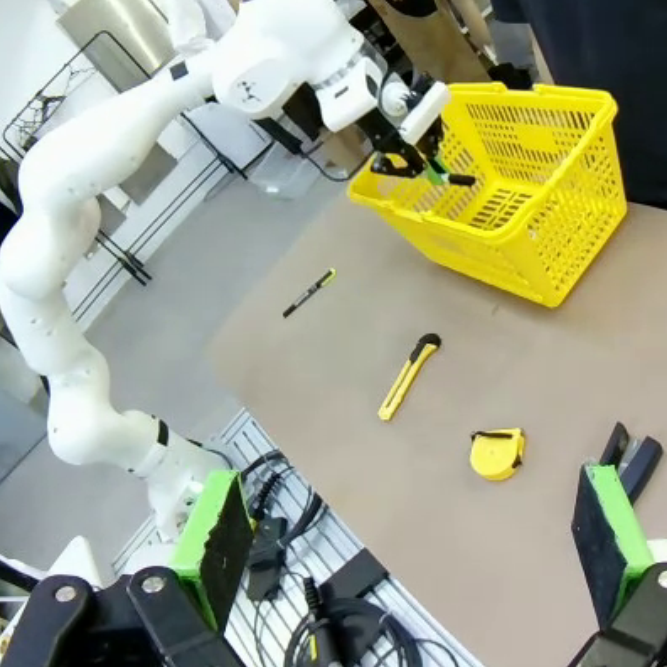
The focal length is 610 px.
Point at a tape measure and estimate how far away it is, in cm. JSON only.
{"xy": [496, 448], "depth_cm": 68.2}
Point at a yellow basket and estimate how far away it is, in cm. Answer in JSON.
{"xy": [541, 211], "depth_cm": 67.6}
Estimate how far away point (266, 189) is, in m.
3.82
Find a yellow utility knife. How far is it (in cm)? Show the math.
Pixel: (425, 347)
Opposite edges: (380, 416), (435, 333)
Size in the image = √((435 − 380)² + (416 − 333)²) = 100 px
True size ≈ 14.2 cm
Distance from the camera = focal length × true size / size in the image = 610 × 14.2 / 100 = 86.6 cm
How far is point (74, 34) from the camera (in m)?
3.61
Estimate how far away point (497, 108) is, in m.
0.88
